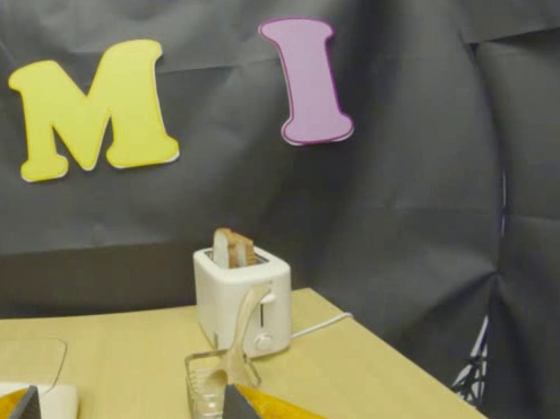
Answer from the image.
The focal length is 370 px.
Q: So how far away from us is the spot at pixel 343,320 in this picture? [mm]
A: About 695mm.
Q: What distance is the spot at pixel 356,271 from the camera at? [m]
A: Maybe 0.817m.
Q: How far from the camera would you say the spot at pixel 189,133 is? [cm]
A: Depth: 70.8cm.
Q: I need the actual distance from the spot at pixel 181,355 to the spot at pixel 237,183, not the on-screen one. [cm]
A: 38.1cm or so.
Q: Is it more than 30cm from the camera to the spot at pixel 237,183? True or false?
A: True
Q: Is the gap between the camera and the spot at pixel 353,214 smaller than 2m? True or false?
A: True
